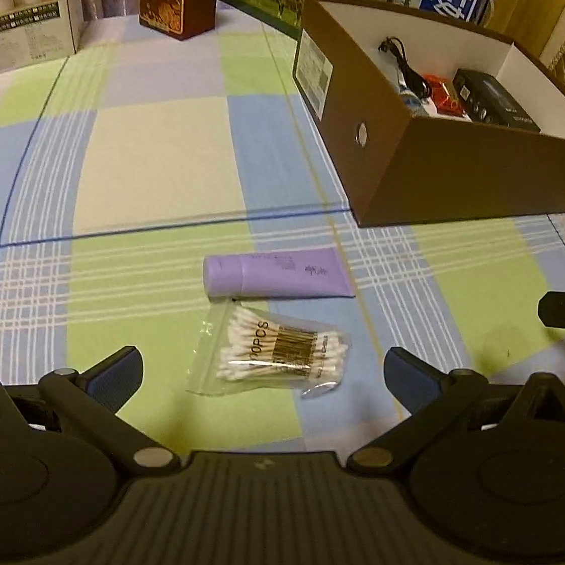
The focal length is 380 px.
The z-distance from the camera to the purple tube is 261 mm.
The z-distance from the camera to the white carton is 327 mm.
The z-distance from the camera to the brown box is 274 mm.
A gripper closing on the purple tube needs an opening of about 34 mm.
